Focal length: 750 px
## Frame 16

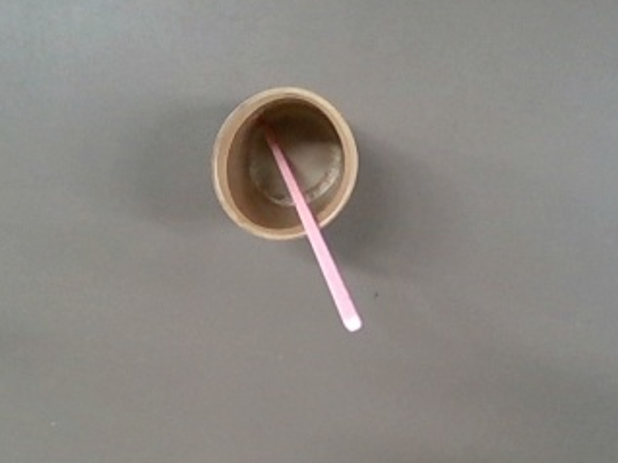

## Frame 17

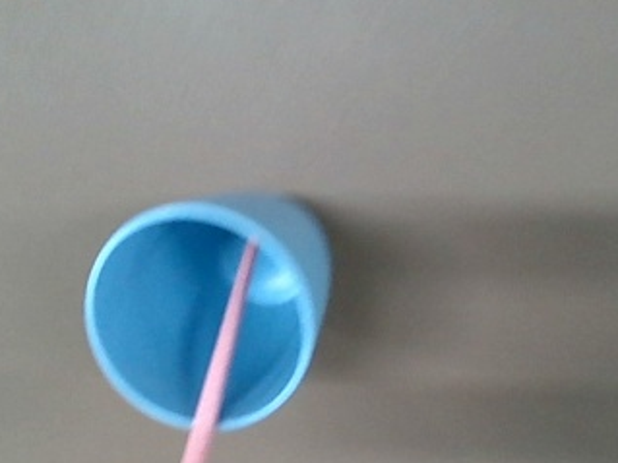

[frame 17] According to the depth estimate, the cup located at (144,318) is 28.4cm from the camera.
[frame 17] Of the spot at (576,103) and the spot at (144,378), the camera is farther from the spot at (576,103).
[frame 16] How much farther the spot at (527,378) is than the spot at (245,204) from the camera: 10.7cm.
